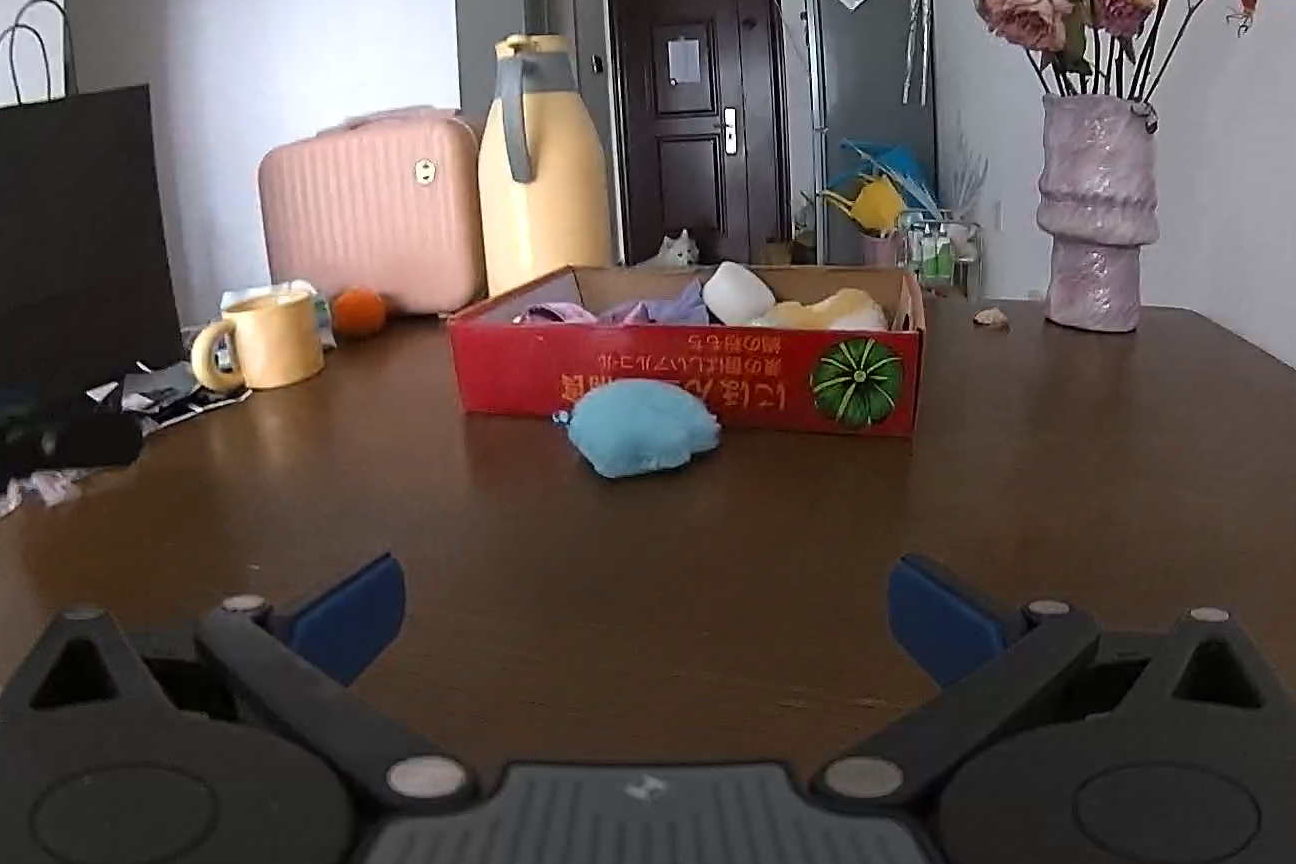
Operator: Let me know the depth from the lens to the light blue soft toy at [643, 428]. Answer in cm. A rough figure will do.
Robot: 42
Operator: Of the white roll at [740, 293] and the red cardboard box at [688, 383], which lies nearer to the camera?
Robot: red cardboard box
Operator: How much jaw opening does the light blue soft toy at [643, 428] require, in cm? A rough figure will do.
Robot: 8
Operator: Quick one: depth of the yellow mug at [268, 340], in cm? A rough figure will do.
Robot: 62
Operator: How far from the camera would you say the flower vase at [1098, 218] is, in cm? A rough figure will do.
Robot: 62
